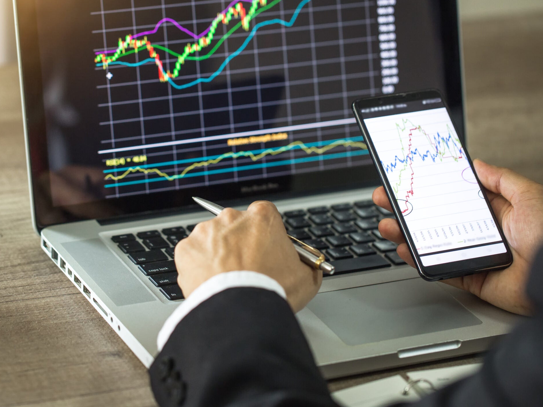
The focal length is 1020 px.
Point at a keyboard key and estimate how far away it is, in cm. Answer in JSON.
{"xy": [359, 264], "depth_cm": 86.5}
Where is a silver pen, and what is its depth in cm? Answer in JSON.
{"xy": [297, 244], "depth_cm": 78.8}
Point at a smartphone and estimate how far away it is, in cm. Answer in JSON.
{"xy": [432, 185], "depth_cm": 83.5}
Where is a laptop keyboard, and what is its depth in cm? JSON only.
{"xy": [301, 224], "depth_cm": 94.9}
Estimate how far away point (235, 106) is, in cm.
100.1
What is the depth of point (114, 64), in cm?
95.6
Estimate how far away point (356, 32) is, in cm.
103.2
